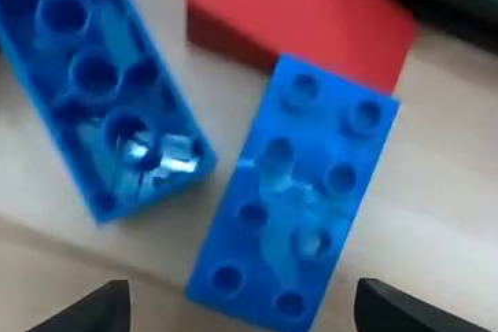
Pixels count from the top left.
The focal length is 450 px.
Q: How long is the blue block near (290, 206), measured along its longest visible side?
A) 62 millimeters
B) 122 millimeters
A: A
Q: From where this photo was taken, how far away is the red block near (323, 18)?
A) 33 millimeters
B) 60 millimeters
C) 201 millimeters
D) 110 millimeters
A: D
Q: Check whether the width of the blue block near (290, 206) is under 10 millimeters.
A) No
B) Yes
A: A
